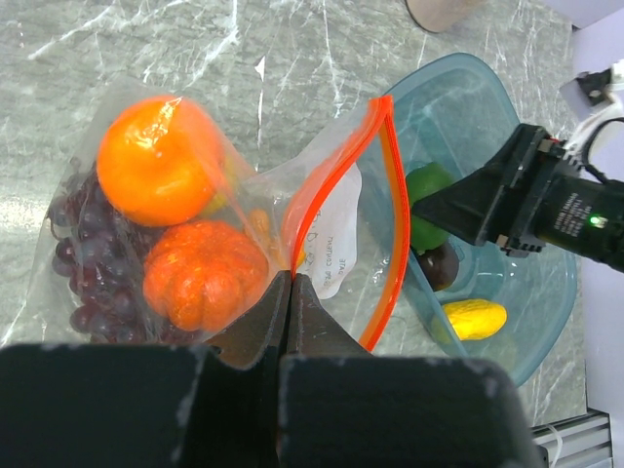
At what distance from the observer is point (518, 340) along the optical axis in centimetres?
50.3

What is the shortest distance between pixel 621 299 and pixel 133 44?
2.626 feet

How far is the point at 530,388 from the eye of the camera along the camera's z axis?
0.562 m

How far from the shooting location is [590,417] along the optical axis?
0.635 meters

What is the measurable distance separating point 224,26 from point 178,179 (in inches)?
8.53

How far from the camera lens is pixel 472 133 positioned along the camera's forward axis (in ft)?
1.708

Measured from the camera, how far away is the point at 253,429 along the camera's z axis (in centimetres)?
5.9

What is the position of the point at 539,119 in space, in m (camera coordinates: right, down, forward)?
(0.380, -0.195, 0.627)

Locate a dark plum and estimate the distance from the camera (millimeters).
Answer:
(441,264), 418 millimeters

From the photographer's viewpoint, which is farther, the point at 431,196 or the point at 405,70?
the point at 405,70

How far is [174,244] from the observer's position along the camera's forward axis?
9.91 inches

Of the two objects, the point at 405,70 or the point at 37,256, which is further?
the point at 405,70

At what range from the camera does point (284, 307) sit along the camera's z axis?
10.7 centimetres

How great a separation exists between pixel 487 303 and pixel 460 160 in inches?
7.49

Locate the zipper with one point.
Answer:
[395,185]

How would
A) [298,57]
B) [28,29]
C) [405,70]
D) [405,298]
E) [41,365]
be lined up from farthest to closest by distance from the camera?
[405,70], [405,298], [298,57], [28,29], [41,365]

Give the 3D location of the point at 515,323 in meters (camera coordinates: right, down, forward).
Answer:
(0.278, 0.118, 0.515)

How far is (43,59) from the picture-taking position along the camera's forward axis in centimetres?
30.1

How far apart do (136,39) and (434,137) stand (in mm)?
359
